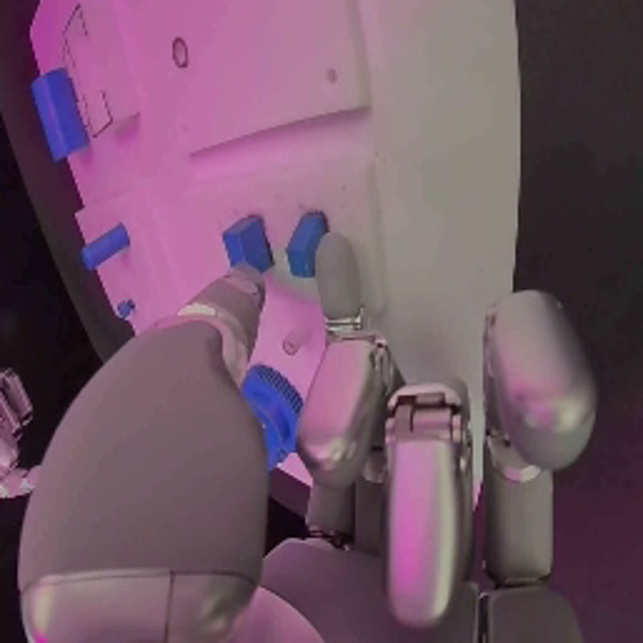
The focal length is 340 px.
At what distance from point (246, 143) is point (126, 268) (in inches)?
7.20

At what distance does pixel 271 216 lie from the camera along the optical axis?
15.1cm

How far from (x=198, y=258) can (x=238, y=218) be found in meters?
0.06

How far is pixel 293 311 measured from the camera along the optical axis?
0.18 meters

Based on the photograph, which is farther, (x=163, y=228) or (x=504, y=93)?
(x=163, y=228)

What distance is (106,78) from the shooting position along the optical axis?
0.16 meters

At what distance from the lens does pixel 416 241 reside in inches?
5.05

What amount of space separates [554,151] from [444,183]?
0.04 meters

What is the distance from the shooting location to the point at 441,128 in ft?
0.34

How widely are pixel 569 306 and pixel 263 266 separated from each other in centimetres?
13.2

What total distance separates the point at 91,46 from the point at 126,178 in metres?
0.09

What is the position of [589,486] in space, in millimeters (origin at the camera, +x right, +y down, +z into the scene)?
(140, 65, 137)

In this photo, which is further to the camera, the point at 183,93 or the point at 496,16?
the point at 183,93

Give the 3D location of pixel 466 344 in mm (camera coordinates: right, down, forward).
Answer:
(61, 7, 136)

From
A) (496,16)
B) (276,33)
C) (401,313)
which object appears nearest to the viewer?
(496,16)

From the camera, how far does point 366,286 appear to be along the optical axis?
5.63 inches

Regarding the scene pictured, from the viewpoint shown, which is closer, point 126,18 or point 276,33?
point 276,33

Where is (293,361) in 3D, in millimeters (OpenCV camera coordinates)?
(-17, 19, 203)

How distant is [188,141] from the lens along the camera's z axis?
16.0 cm

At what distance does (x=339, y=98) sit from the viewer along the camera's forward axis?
11.2 cm

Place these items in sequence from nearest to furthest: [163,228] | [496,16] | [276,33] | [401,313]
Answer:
[496,16] < [276,33] < [401,313] < [163,228]

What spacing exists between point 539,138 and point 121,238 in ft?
0.86

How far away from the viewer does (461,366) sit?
141 millimetres
